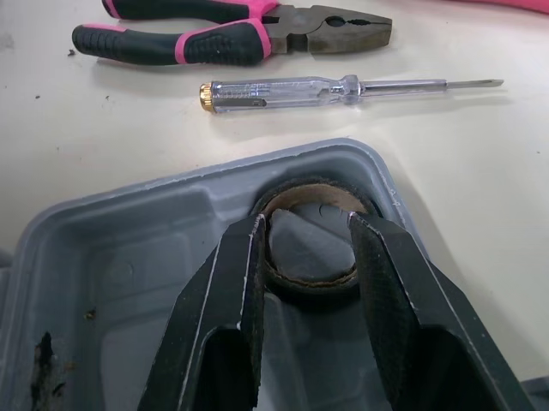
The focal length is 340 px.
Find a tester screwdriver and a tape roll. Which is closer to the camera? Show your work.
Tester screwdriver: at (283, 88), depth ≈ 14.4 cm
Tape roll: at (313, 193), depth ≈ 11.0 cm
Compare the depths: 11.0 < 14.4
Closer to the camera: tape roll
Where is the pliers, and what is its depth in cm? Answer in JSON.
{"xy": [231, 44], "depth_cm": 14.6}
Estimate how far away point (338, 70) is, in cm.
15.5
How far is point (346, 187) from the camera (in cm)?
10.6
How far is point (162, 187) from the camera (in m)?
0.109
